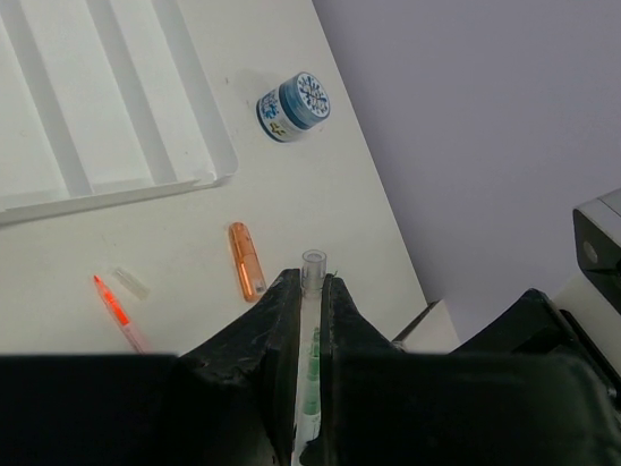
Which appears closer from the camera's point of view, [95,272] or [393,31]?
[95,272]

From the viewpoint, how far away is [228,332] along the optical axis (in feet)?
0.306

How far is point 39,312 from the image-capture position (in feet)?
1.042

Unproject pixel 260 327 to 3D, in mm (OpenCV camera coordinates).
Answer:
(-11, 20, 96)

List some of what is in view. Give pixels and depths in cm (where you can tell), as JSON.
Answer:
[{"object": "orange stick", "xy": [245, 260], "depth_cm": 46.5}, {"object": "orange pen", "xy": [116, 304], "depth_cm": 35.8}, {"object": "small clear cap", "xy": [129, 282]}]

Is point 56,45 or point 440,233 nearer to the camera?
point 56,45

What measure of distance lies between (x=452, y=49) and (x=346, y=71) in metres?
0.196

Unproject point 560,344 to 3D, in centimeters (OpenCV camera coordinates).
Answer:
(10.7, 4.8, 18.5)

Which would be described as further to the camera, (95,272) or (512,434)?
(95,272)

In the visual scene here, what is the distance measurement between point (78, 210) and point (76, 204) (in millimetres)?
18

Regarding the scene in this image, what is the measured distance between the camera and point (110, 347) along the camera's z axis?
0.347 meters

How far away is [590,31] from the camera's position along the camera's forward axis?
589mm

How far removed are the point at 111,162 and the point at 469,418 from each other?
0.412 metres

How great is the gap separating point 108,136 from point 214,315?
18.7 centimetres

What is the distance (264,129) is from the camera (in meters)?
0.568

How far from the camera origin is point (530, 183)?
67.2 cm

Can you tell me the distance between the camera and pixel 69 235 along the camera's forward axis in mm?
349

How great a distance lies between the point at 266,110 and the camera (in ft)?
1.824
